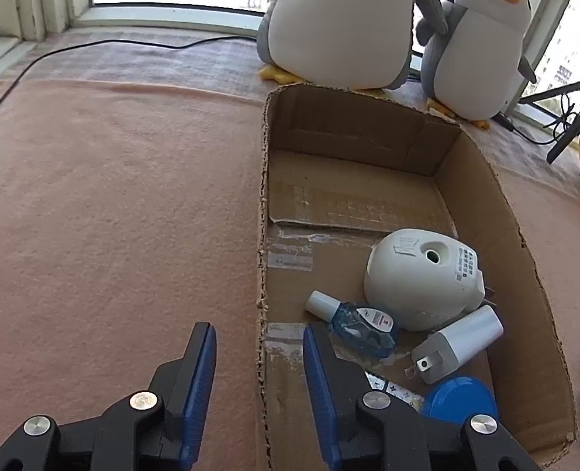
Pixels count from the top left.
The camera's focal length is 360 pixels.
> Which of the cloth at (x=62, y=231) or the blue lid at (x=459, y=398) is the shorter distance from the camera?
blue lid
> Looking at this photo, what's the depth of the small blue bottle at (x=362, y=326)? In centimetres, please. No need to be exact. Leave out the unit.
18
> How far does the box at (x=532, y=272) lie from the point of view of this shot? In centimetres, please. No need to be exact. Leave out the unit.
19
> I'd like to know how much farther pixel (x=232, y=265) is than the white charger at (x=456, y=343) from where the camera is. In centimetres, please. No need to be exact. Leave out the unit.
5
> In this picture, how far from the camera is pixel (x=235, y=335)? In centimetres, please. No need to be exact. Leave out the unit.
19
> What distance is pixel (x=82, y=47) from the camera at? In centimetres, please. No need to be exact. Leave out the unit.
37
